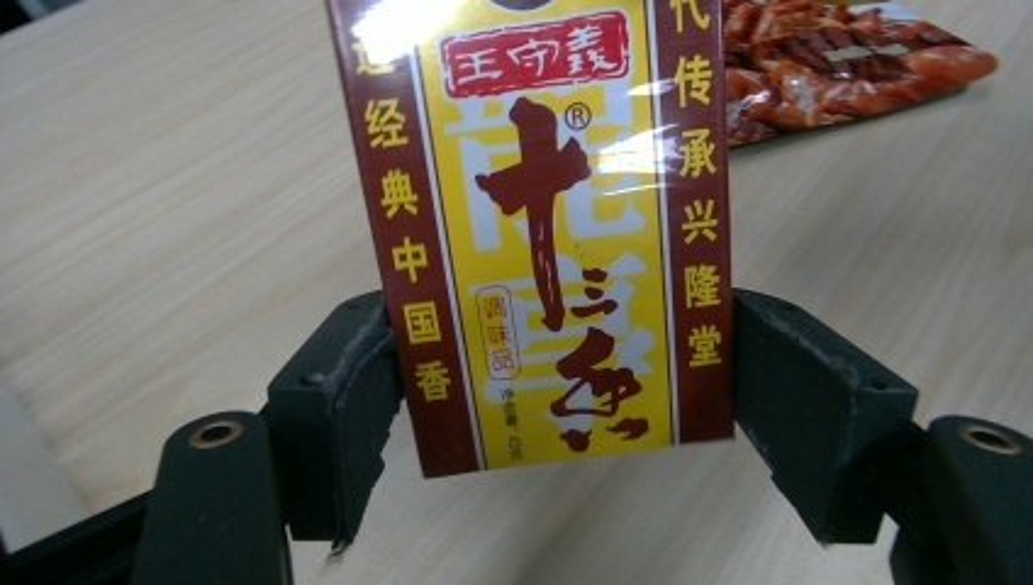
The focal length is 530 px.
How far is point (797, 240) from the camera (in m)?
0.197
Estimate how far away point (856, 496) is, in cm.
7.0
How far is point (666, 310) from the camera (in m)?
0.085
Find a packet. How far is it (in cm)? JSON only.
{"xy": [537, 106], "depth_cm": 7.7}
